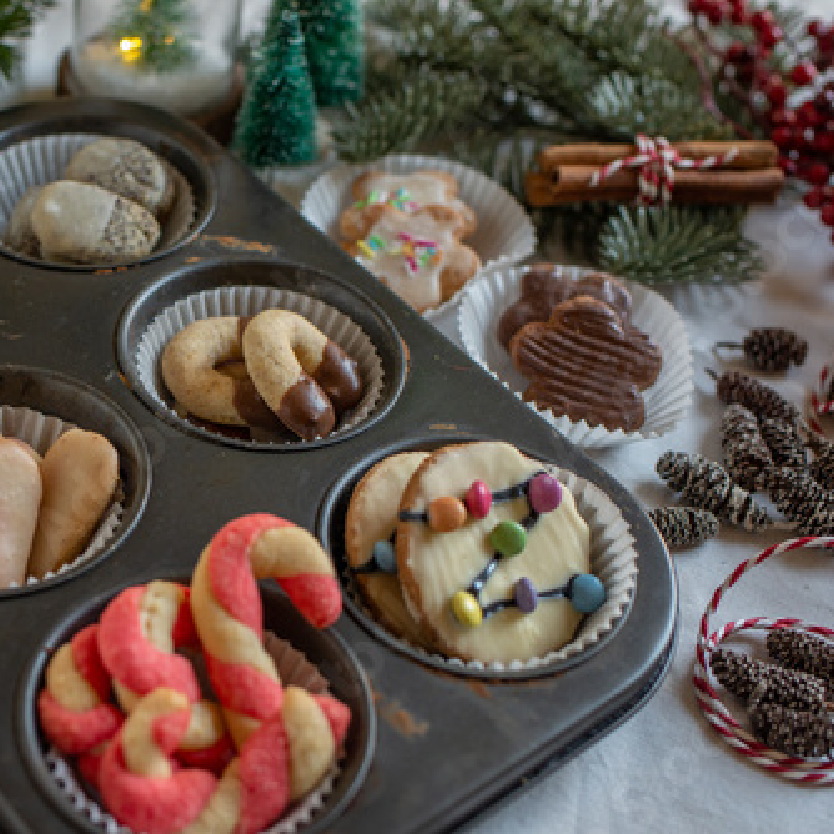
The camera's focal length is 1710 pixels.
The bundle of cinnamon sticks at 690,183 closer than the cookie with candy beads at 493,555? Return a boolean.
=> false
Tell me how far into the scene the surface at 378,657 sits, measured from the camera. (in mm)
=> about 399 mm
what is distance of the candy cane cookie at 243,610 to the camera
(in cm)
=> about 38.3 cm
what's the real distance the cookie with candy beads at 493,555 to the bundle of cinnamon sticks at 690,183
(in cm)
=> about 19.0 cm
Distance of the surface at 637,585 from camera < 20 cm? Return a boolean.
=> false
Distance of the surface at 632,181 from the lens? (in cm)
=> about 54.8 cm
